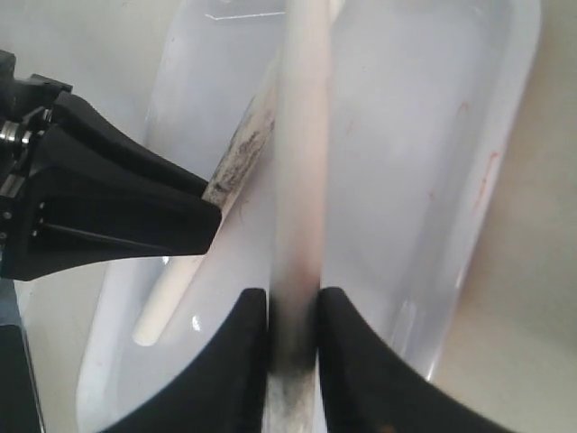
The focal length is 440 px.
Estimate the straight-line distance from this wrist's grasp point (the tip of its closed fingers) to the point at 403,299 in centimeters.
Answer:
4.1

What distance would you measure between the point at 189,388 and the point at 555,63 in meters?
0.124

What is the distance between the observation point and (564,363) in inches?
4.48

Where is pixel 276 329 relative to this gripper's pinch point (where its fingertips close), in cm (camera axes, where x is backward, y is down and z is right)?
(1.0, -0.1, -0.4)

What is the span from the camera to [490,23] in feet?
0.433

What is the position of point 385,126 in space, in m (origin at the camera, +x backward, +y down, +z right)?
(-0.153, -0.025, 0.034)

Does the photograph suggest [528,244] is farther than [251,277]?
No

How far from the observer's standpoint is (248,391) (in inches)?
3.04

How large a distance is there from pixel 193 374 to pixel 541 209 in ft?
0.328

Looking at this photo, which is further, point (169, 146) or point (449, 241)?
point (169, 146)

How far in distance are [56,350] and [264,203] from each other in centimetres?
23.4

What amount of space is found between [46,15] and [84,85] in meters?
0.149

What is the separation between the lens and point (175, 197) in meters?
0.172

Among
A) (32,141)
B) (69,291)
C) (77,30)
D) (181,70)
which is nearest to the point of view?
(32,141)

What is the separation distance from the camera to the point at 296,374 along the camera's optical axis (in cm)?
10.9

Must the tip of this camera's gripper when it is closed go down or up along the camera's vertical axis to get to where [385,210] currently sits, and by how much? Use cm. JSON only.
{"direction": "up", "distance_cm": 3.0}

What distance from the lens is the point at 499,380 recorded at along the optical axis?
0.405 feet

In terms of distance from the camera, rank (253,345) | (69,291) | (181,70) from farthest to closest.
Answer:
(69,291) → (181,70) → (253,345)

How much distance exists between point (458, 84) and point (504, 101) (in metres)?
0.014

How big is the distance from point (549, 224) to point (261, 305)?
8.0 centimetres

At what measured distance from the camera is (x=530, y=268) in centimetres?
12.2

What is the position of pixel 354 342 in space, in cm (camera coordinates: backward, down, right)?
(-8.8, 2.8, 1.3)

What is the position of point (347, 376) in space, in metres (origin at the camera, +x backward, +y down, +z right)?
(-0.077, 0.031, 0.010)

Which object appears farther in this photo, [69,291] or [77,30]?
[77,30]

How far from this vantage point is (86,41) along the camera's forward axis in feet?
1.189

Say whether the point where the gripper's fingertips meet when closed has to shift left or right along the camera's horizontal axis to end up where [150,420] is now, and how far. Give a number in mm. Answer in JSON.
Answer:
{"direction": "left", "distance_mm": 21}

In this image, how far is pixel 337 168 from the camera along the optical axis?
165mm
